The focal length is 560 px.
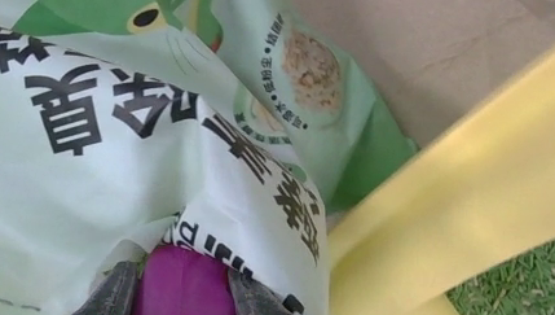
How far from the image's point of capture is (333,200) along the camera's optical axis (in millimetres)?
256

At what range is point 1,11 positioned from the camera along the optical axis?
170 mm

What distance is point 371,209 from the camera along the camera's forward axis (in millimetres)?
223

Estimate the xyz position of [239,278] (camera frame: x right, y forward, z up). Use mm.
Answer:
(-9, 126, -27)

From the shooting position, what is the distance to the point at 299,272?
14.0 cm

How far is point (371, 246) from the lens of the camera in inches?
8.51

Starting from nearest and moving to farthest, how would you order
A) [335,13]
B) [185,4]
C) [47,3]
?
1. [47,3]
2. [185,4]
3. [335,13]

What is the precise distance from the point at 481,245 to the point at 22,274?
14.1 centimetres

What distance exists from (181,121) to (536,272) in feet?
0.709

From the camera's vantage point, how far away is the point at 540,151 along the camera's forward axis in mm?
180

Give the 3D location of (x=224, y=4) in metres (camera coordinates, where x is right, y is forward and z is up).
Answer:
(-0.021, 0.215, 0.056)

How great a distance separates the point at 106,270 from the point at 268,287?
0.042m

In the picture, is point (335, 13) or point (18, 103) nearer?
point (18, 103)

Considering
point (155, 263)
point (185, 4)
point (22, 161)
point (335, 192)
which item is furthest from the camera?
point (335, 192)

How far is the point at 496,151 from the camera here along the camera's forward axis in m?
0.199

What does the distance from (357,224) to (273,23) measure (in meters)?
0.083

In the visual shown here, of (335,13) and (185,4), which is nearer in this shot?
(185,4)

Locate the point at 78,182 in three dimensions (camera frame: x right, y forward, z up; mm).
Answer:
(-54, 146, -6)

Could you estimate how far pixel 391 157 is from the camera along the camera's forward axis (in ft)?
0.873

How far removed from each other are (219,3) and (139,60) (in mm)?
55

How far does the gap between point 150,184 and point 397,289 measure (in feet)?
0.352

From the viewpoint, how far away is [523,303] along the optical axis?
293 mm

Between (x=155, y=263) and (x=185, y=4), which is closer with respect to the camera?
(x=155, y=263)
